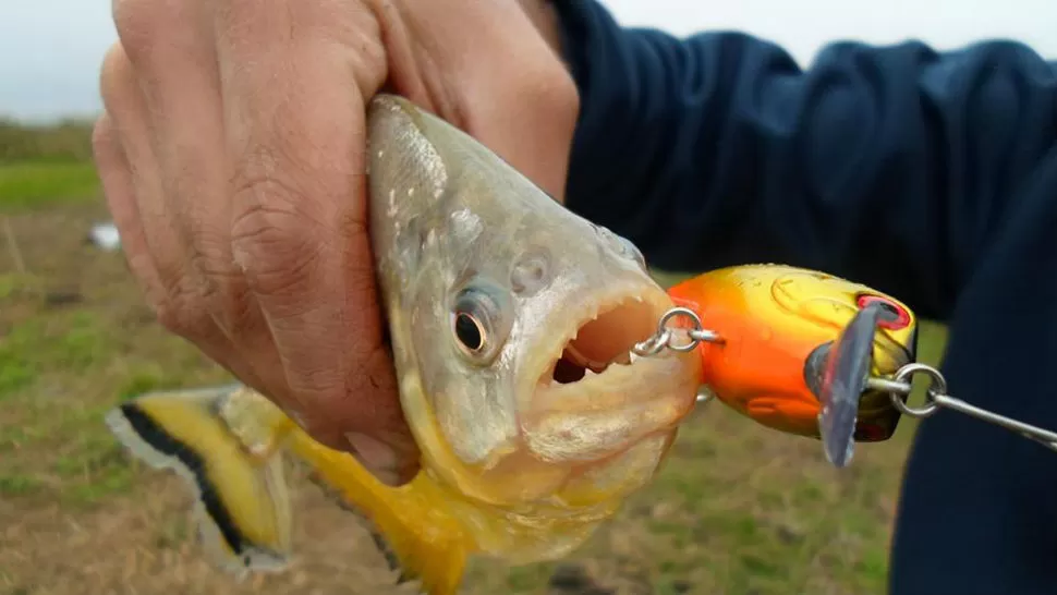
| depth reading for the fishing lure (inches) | 9 |
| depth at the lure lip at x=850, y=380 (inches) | 9 |
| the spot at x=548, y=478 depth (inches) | 11 |
